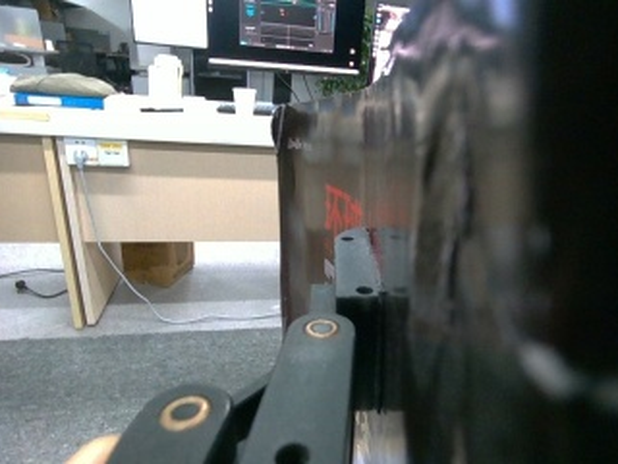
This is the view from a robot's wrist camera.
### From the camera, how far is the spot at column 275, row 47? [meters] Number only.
1.644

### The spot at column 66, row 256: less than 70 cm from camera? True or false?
False.

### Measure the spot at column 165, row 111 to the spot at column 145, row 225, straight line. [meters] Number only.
0.381

